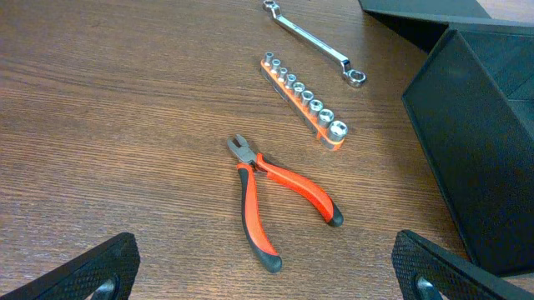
Input: If the pliers at 253,163 and the silver wrench at 355,77 got mixed up and traded places, where would the pliers at 253,163 sit relative to the silver wrench at 355,77 afterward, right or left?
a. right
b. left
Output: a. right
Input: Should the camera swing left or right to bring the silver wrench at 355,77 toward the centre of the view?
a. left
b. right
Output: b. right
